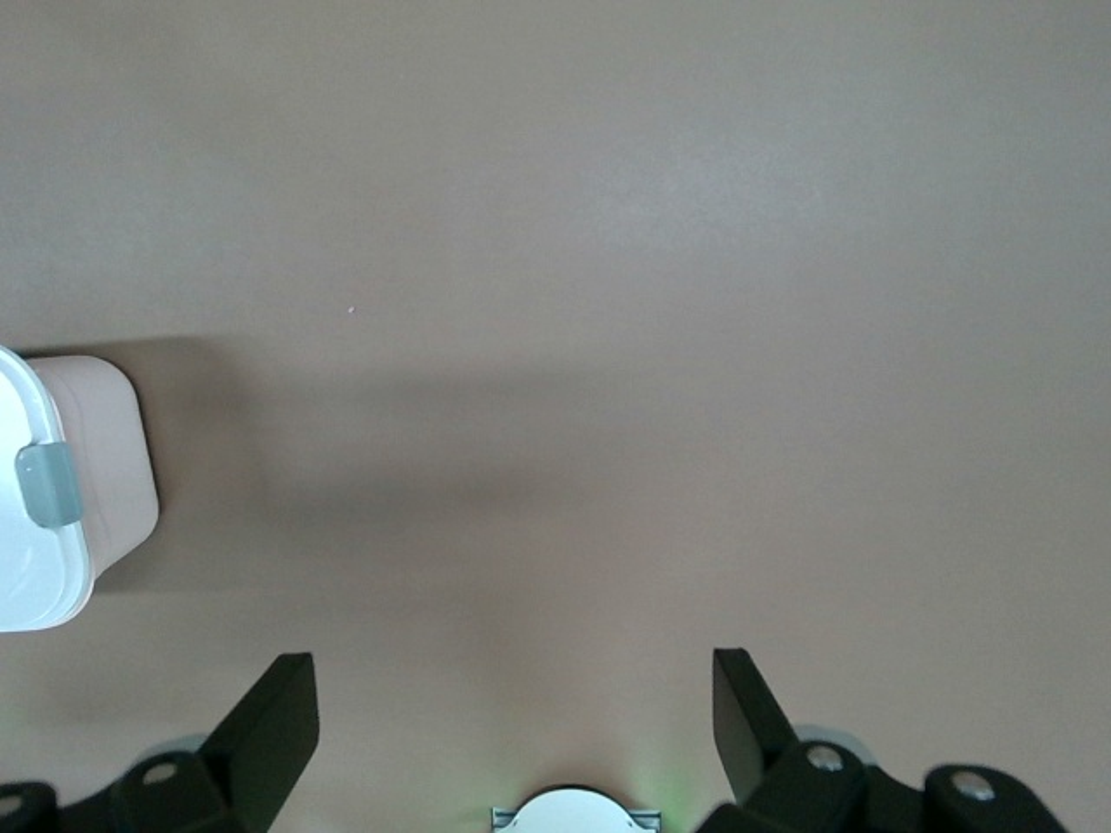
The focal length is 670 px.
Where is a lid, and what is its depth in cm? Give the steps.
Pixel: (44, 556)
Endpoints: (46, 393), (46, 627)
Span in the image = 627 - 393 = 234 px
Real span: about 19.0 cm
Depth = focal length * real span / span in the image = 670 * 19.0 / 234 = 54.4 cm
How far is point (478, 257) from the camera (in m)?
0.609
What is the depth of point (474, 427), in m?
0.644
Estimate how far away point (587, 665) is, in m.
0.692
